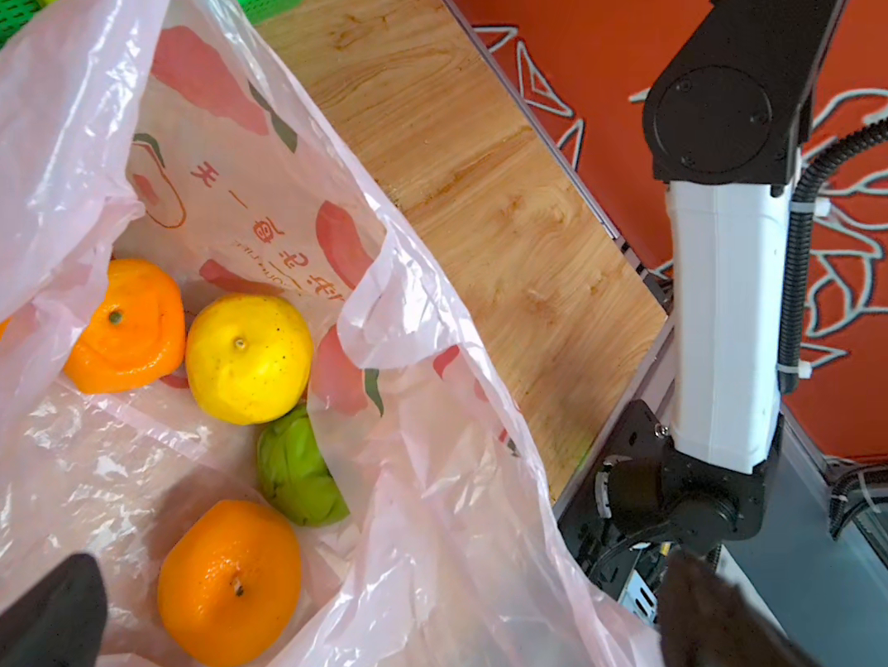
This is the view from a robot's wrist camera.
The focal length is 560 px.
| approach-axis distance from the gripper tips to the bumpy green fruit seen at x=300, y=491 | 7 in |
| the bumpy green fruit seen at x=300, y=491 left or right of hand | left |
